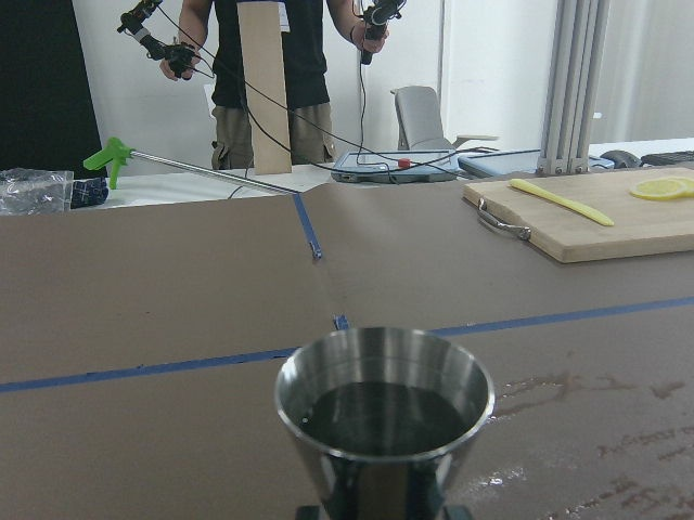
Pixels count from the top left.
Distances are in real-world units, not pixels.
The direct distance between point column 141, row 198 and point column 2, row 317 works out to 29.7 inches.
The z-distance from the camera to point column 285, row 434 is 10.5 inches.
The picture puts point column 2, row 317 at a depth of 15.7 inches.
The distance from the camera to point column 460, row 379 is 6.4 inches.
